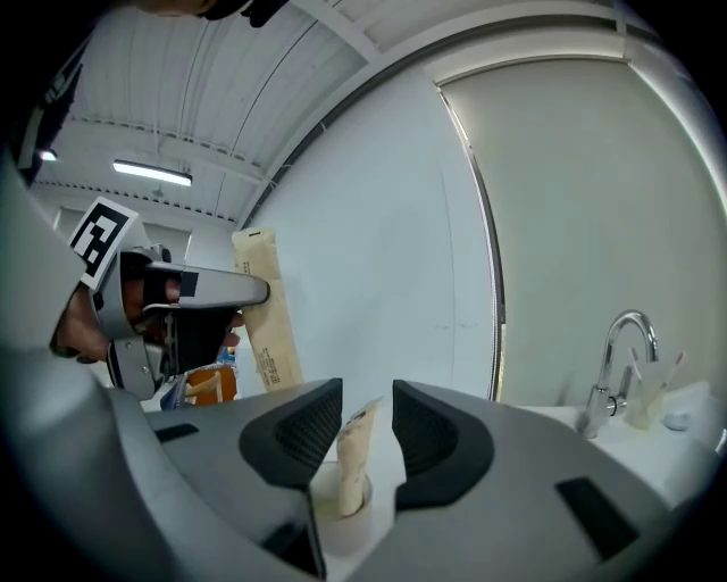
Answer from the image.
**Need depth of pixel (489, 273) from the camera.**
around 0.394 metres

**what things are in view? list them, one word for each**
grippers, faucet, toothbrushes, cup, packet, wall, ceiling, light

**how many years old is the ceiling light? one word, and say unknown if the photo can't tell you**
unknown

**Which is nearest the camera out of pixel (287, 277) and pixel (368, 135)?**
pixel (368, 135)

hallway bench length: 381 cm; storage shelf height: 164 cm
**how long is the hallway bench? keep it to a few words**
381 cm

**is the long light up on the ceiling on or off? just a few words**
it's switched on

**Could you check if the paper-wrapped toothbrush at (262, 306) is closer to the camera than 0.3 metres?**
yes

